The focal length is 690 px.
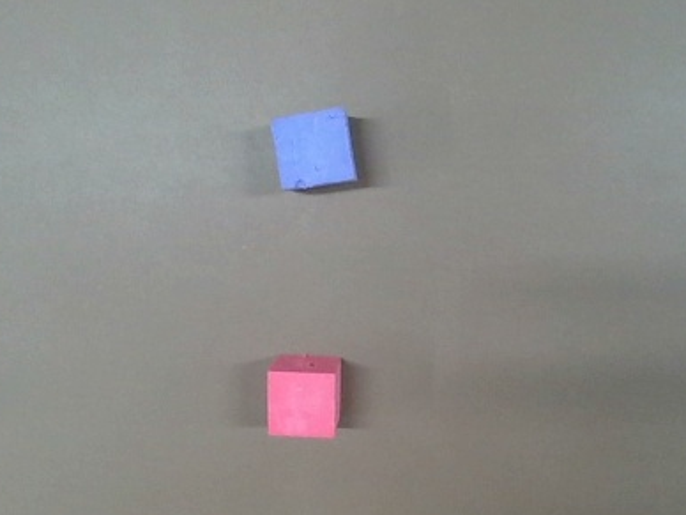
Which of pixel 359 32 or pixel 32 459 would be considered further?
pixel 32 459

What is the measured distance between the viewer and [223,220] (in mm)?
642

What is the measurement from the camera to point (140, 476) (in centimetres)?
67.0

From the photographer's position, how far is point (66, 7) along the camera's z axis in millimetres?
636

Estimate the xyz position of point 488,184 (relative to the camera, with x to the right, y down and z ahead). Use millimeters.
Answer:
(131, -64, 623)

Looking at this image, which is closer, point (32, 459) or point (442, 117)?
point (442, 117)

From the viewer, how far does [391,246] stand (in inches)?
24.95

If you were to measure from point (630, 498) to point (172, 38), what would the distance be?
60.6 cm

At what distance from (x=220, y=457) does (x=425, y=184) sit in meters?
0.329

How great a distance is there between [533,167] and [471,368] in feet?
0.630

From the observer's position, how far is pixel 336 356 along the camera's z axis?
25.44 inches

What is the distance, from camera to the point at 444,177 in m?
0.625

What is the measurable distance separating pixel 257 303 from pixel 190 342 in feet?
0.251

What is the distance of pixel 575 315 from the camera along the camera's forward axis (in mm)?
627

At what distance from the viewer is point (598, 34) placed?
60.6cm

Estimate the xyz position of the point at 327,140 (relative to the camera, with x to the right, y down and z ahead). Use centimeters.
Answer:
(-1.2, -9.4, 57.1)

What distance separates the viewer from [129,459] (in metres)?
0.670

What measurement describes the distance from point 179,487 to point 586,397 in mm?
406

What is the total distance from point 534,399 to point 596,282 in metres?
0.122

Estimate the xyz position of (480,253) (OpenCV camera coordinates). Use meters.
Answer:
(0.125, -0.002, 0.629)
